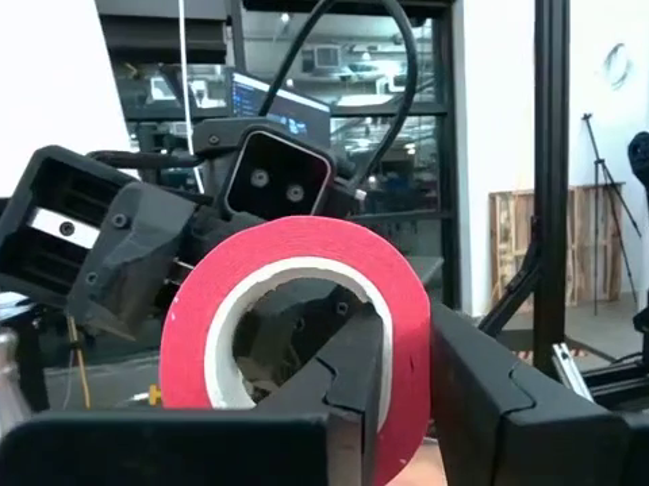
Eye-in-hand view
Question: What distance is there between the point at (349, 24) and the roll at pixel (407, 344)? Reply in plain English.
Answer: It comes to 4.03 meters.

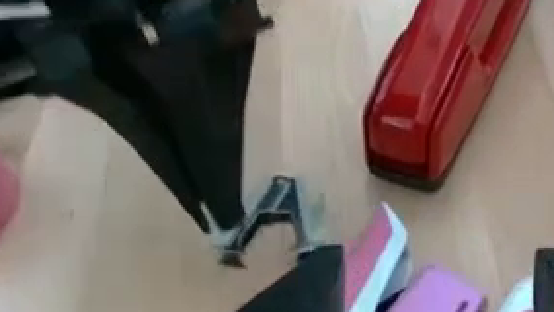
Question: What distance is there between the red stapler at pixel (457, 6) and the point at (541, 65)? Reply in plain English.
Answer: It comes to 0.07 meters.

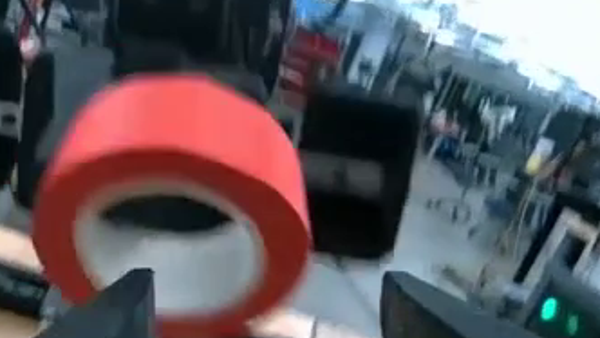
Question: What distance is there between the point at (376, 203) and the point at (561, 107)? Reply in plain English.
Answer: It comes to 4.65 meters.

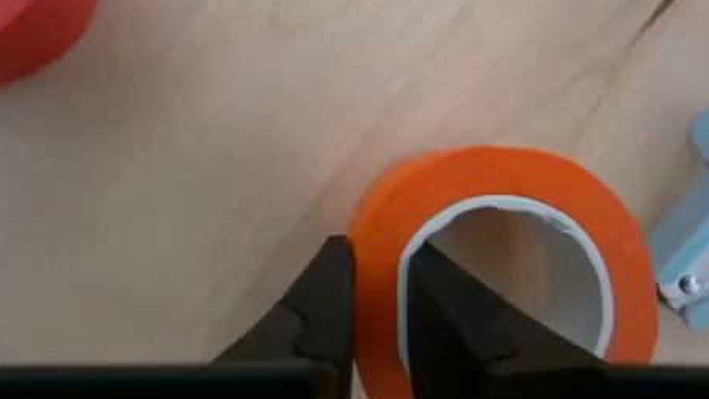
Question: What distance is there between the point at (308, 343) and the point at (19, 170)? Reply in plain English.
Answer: It comes to 0.08 meters.

